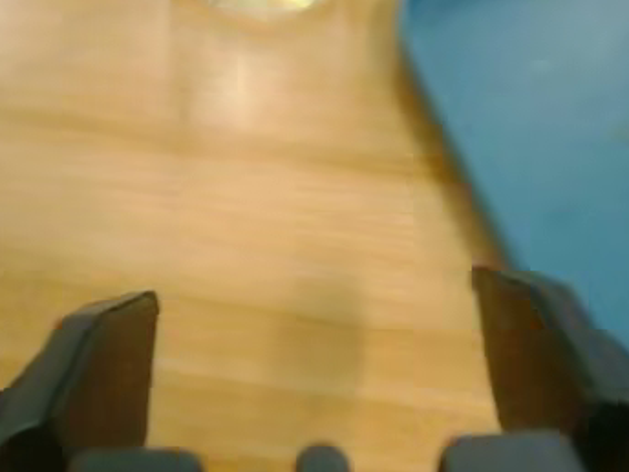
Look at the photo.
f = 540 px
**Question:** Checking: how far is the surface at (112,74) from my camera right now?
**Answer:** 19.1 centimetres

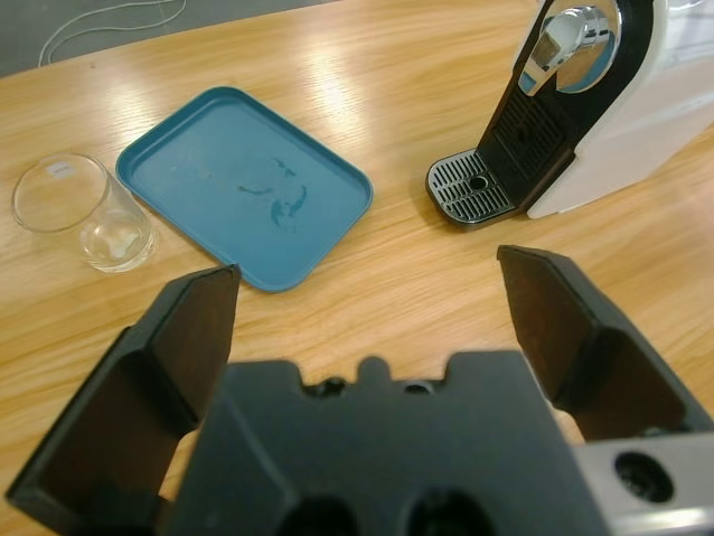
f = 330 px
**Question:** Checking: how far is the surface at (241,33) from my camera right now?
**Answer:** 46.0 centimetres

